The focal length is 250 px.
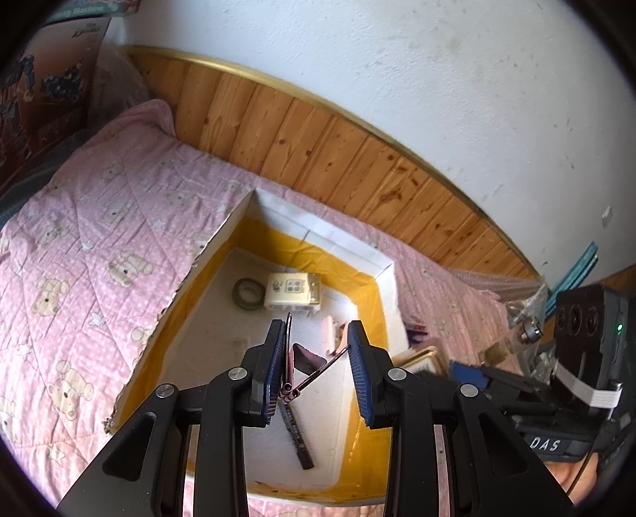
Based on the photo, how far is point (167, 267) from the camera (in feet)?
0.971

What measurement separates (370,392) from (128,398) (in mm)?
162

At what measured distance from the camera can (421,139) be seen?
1.583 ft

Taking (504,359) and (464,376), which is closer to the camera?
(464,376)

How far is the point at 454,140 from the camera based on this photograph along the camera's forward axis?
46.6cm

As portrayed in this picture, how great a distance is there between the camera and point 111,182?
322 mm

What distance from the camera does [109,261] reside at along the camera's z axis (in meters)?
0.247

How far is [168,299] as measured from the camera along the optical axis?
0.883 ft

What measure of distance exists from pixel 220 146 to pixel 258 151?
99 millimetres

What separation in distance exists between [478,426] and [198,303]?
0.307 meters

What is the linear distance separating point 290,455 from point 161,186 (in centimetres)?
47.9

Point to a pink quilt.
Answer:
(99, 222)

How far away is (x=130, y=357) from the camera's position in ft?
0.651

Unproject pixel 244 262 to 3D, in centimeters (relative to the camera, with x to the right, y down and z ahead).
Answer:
(-10.6, -0.1, 36.2)

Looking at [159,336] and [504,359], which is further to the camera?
[504,359]

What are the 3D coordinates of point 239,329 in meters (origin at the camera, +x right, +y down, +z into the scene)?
(-0.096, 0.084, 0.294)

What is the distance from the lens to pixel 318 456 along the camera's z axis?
0.223 metres

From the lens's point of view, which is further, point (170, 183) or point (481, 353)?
point (481, 353)
